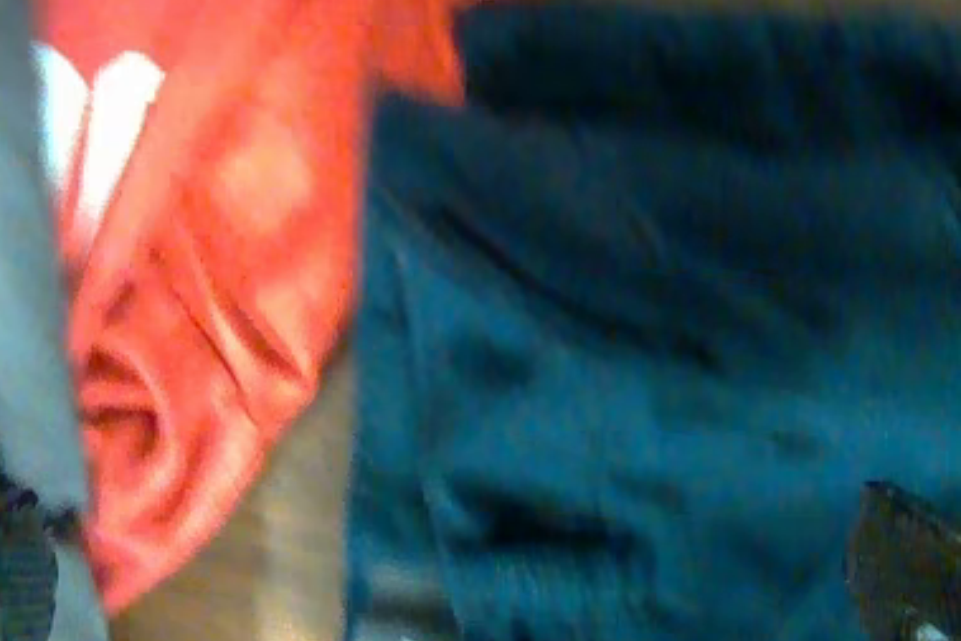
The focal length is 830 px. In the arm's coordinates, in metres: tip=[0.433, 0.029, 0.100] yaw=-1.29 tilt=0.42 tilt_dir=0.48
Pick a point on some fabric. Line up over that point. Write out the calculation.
Fabric: pixel (789, 259)
Where the gripper would land: (489, 367)
Error right in the picture: about 0.069 m
Error up in the picture: about 0.026 m
Picture right, in the arm's axes = (cos(yaw), sin(yaw)) = (cos(-1.29), sin(-1.29)) = (0.277, -0.961)
Picture up, in the arm's axes = (-sin(yaw), cos(yaw)) = (0.961, 0.277)
Move = error right * picture right + error up * picture up = 0.069 * (0.277, -0.961) + 0.026 * (0.961, 0.277) = (0.044, -0.059) m
Target = tip + move = (0.433, 0.029) + (0.044, -0.059) = (0.477, -0.030) m
Length of the move = sqrt(0.044^2 + (-0.059)^2) = 0.074 m
Already lined up (within 0.02 m)? 0.074 >= 0.02, so no
